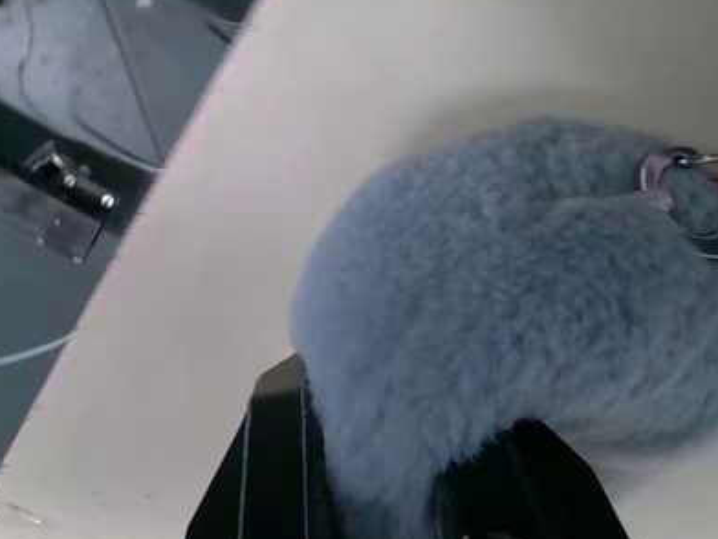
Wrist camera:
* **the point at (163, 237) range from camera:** 11.2 centimetres
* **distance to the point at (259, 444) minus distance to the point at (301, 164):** -3.3 centimetres
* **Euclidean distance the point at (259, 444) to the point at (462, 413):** 2.0 centimetres
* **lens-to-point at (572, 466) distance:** 6.7 centimetres
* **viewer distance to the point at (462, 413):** 7.1 centimetres
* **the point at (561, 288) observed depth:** 7.7 centimetres
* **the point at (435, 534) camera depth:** 6.8 centimetres
